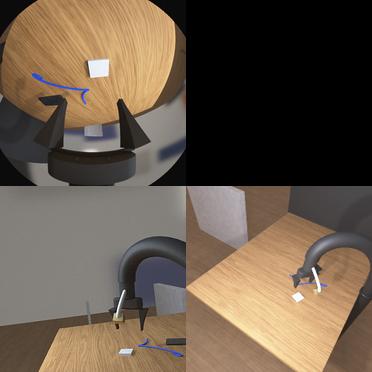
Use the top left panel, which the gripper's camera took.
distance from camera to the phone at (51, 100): 10 in.
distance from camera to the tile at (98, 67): 6 in.
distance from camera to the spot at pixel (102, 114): 17 in.
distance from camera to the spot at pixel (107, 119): 21 in.
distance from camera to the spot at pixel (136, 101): 13 in.
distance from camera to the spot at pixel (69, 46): 5 in.
